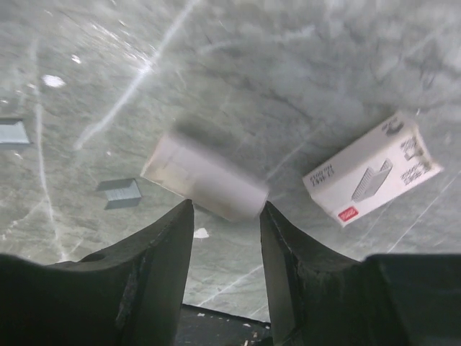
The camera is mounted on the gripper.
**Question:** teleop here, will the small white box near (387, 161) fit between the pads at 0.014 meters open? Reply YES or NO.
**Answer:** NO

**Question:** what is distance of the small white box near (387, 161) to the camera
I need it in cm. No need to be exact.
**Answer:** about 12 centimeters

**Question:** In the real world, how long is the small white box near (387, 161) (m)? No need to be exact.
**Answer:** about 0.05 meters

